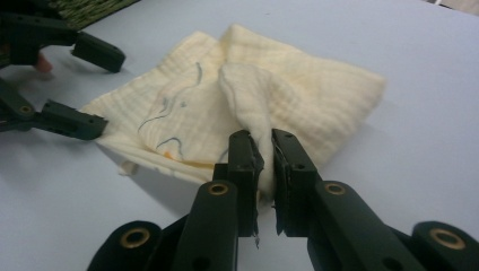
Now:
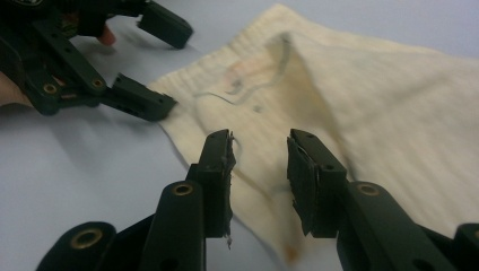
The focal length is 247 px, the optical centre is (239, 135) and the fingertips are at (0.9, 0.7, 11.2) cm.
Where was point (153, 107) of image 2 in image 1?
[84, 128]
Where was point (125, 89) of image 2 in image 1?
[55, 113]
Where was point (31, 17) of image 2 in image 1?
out of view
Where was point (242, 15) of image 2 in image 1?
[169, 40]
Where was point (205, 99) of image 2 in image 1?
[135, 117]
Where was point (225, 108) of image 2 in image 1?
[155, 124]
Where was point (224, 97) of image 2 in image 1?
[153, 114]
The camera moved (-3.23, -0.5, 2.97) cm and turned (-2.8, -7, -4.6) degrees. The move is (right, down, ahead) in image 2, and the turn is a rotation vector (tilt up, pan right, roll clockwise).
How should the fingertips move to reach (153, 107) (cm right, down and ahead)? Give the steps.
Same point in image 1: (84, 128)
Lens distortion: small
With the camera's turn undone = (84, 128) rotated by (2.8, 7, 4.6) degrees = (124, 106)
Parallax in x = 124 - 153 = -29 px
Pixels from centre = 124 - 239 = -115 px
Depth = (focal length · move right - pixels from centre · move ahead) / parallax = (247 · (-3.23) - (-115) · 2.97) / (-29) = (-797.81 - (-341.55)) / (-29) = -456.26 / (-29) = 15.7 cm
Right of the camera = (x - centre x) · depth / focal length = (153 - 239) · 15.7 / 247 = -5.5 cm
Down from the camera = (y - centre y) · depth / focal length = (107 - 135) · 15.7 / 247 = -1.8 cm
From the fingertips = (right, down, depth) - fingertips = (-5.5, -1.8, 15.7) - (0.9, 0.7, 11.2) = (-6.4, -2.5, 4.5) cm
Between the fingers? no
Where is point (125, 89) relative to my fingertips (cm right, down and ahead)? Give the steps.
Same point in image 1: (55, 113)
Lens distortion: small, but the parallax is too slight for a reliable depth
Depth ≈ 14.5 cm
Right of the camera = (x - centre x) · depth / focal length = (125 - 239) · 14.5 / 247 = -6.7 cm
Down from the camera = (y - centre y) · depth / focal length = (89 - 135) · 14.5 / 247 = -2.7 cm
From the fingertips = (right, down, depth) - fingertips = (-6.7, -2.7, 14.5) - (0.9, 0.7, 11.2) = (-7.6, -3.4, 3.3) cm
Between the fingers? no
